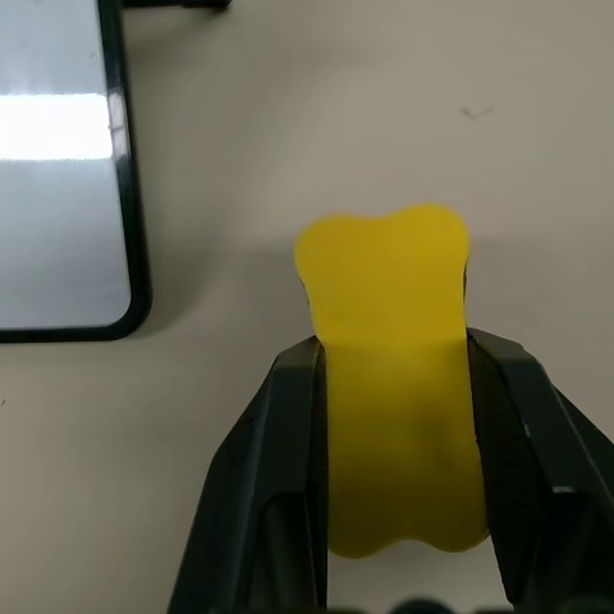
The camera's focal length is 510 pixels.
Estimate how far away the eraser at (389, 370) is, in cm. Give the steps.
Physical size ≈ 5.8 cm
Edge pixels: (380, 217), (400, 540)
Apparent size = √((400 − 380)² + (540 − 217)²) = 324 px
Distance from the camera = focal length × physical size / apparent size = 510 × 5.8 / 324 = 9.1 cm
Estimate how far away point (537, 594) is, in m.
0.068
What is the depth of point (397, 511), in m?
0.085
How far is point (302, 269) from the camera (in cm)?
9.7
